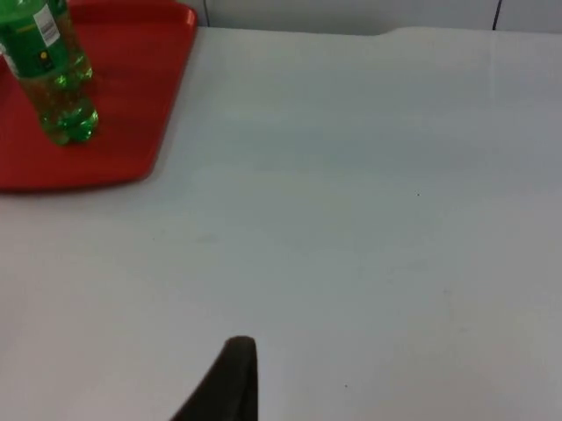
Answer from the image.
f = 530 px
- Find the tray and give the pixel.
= 141,115
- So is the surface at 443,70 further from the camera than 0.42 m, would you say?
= yes
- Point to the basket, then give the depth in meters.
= not found
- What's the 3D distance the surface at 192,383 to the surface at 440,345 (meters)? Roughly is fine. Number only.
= 0.20
